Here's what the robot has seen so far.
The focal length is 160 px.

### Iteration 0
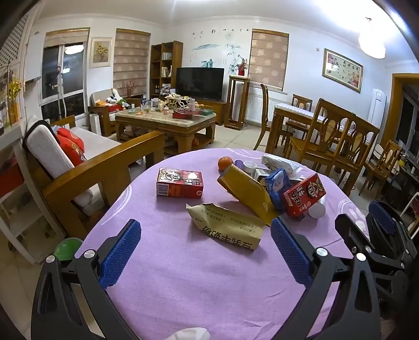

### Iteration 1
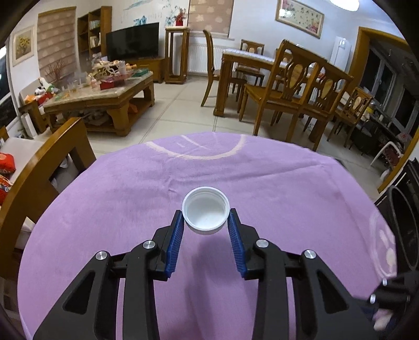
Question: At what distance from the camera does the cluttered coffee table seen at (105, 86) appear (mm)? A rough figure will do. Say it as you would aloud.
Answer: One thousand one hundred sixty-three millimetres

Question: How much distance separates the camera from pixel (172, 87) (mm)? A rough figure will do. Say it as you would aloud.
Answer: Two thousand four hundred fourteen millimetres

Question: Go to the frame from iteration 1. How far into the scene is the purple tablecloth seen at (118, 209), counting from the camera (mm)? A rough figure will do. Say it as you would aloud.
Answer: One hundred fifty-one millimetres

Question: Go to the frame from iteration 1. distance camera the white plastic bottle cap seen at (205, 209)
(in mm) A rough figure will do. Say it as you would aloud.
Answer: One hundred thirty millimetres

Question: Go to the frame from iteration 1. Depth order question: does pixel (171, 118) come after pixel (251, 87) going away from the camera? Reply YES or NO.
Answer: YES

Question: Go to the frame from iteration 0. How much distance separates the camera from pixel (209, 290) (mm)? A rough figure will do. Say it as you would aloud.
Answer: One hundred sixty-eight millimetres

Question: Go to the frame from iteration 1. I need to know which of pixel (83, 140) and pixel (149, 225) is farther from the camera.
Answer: Pixel (83, 140)

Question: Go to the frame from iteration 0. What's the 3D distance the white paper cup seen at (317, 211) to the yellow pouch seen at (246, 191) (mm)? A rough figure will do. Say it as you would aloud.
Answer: One hundred sixty-three millimetres

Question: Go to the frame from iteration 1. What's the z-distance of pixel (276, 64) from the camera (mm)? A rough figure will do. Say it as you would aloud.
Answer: Eight hundred ninety-seven millimetres

